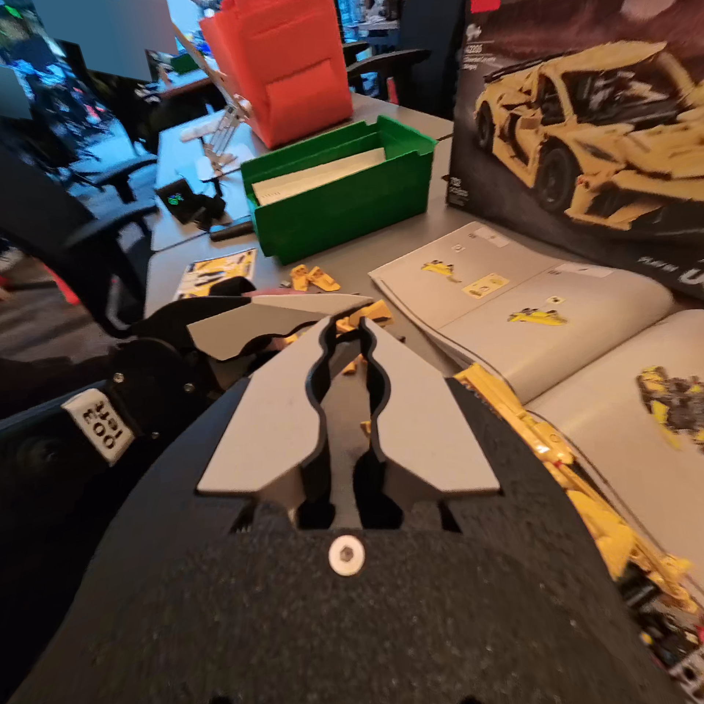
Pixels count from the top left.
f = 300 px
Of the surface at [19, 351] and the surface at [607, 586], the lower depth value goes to the surface at [607, 586].
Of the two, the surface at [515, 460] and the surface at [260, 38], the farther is the surface at [260, 38].
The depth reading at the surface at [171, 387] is 169 millimetres.
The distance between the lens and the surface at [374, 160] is 571 millimetres.
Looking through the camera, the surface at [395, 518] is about 233 millimetres away.
